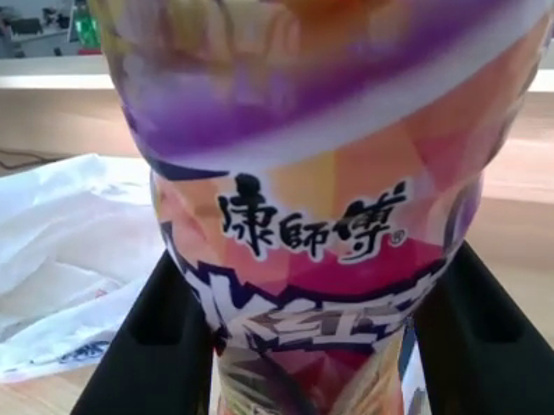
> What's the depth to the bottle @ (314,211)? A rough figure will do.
6cm.
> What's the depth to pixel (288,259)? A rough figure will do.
7cm.
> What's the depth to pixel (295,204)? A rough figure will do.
6cm.
